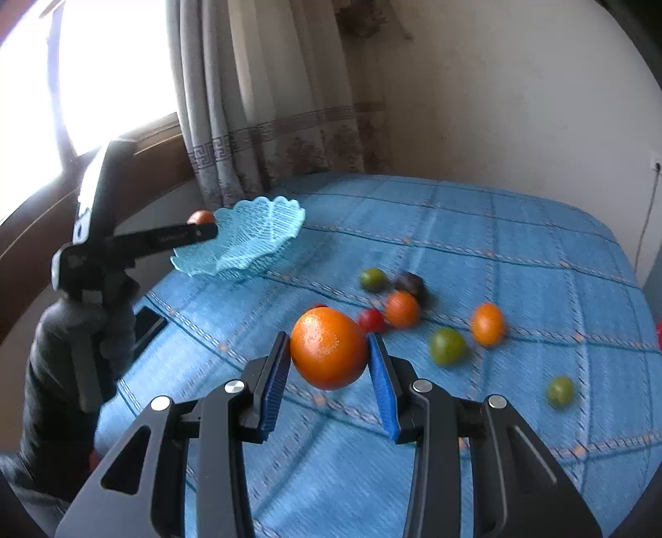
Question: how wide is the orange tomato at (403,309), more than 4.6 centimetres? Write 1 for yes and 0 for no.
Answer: 0

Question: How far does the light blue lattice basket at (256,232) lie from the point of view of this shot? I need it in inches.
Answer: Estimated at 17.4 inches.

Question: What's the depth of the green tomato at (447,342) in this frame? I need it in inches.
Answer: It's about 7.8 inches away.

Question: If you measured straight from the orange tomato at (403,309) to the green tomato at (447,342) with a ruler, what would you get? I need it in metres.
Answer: About 0.054 metres apart.

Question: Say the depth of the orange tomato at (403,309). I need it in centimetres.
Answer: The depth is 23.4 centimetres.

